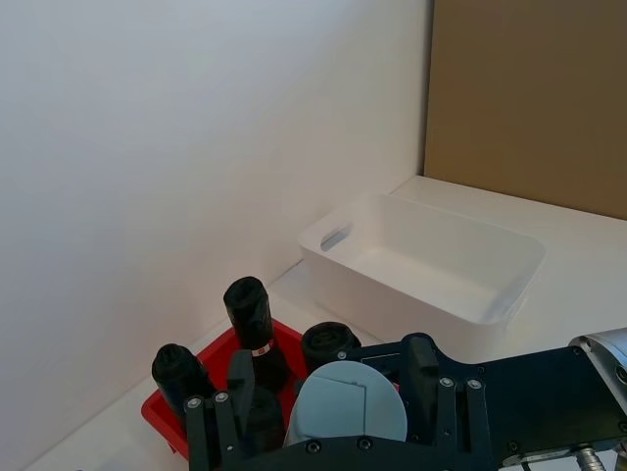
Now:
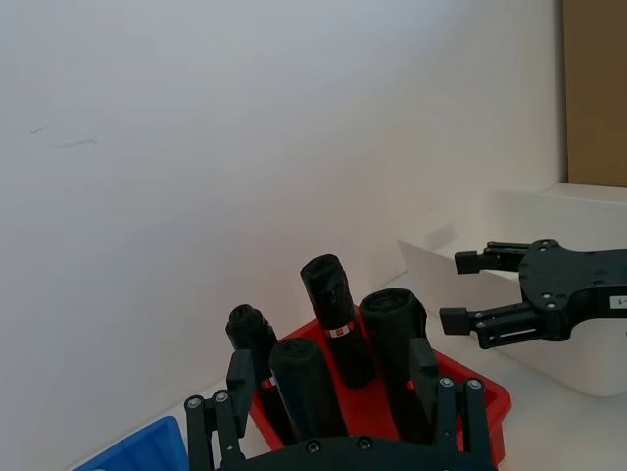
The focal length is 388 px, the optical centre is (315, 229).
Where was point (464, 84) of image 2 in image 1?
[356, 85]
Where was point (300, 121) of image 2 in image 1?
[205, 119]
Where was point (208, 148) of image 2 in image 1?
[99, 152]
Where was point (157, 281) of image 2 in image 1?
[36, 311]
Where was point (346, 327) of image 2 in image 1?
[267, 345]
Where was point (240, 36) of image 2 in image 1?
[139, 16]
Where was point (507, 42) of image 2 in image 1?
[392, 46]
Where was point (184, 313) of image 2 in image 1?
[72, 341]
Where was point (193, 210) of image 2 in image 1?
[81, 225]
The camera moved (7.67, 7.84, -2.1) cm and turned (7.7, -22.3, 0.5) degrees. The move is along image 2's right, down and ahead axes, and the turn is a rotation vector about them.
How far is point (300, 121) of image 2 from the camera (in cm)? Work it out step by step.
In image 1: (205, 119)
Lens distortion: small
Without the rotation = (205, 119) rotated by (-7.7, 22.3, -0.5) degrees = (359, 177)
Disparity in x = 359 − 300 = 59 px
Pixels from centre = 359 − 315 = 44 px
Depth = (focal length × move right − pixels from centre × move ahead) ÷ disparity = (388 × 7.67 − 44 × (-2.1)) ÷ 59 = (2975.96 − (-92.4)) ÷ 59 = 3068.36 ÷ 59 = 52.0 cm
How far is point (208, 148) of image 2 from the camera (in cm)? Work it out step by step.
In image 1: (99, 152)
Lens distortion: small
Without the rotation = (99, 152) rotated by (-7.7, 22.3, -0.5) degrees = (270, 213)
Disparity in y = 213 − 148 = 65 px
Pixels from centre = 213 − 229 = -16 px
Depth = (focal length × move down − pixels from centre × move ahead) ÷ disparity = (388 × 7.84 − (-16) × (-2.1)) ÷ 65 = (3041.92 − 33.6) ÷ 65 = 3008.32 ÷ 65 = 46.3 cm
